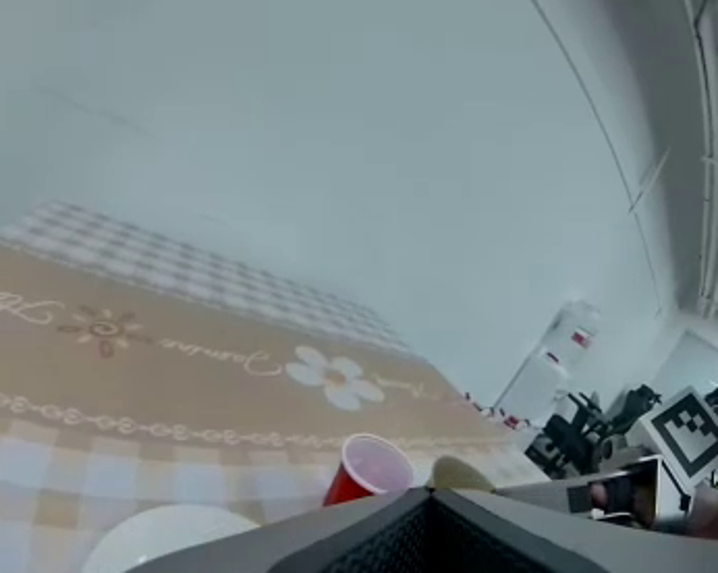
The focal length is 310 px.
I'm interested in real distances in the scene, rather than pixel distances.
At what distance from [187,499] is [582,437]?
2380 mm

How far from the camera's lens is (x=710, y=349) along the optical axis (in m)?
2.565

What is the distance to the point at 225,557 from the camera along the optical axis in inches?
2.17

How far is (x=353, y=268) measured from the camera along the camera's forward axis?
112.9cm

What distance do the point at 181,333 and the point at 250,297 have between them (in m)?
0.254

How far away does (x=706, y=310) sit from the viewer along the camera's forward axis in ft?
8.661

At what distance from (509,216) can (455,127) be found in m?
0.493

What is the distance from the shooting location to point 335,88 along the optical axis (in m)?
0.885

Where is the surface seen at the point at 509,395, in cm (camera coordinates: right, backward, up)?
(100.1, -185.6, -73.0)

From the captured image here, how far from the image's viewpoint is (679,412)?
14.2 centimetres

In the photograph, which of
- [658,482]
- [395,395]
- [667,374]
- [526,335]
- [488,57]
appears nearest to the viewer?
[658,482]

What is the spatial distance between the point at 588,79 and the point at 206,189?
1691mm

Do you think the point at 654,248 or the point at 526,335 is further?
the point at 654,248

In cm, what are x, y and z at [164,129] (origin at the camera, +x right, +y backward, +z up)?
(-52.1, -77.3, 41.8)

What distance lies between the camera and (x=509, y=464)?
1.616 ft

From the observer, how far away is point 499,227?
1.311m

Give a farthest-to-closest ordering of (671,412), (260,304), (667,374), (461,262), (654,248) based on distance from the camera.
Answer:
(667,374), (654,248), (461,262), (260,304), (671,412)

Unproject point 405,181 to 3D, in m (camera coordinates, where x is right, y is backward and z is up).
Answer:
(0.154, -1.079, 0.369)

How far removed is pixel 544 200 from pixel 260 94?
1.281 metres

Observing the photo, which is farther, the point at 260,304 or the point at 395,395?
the point at 260,304

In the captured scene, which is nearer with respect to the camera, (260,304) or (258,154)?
(260,304)

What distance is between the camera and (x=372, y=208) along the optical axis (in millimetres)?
1072

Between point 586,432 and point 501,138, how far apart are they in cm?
207.7
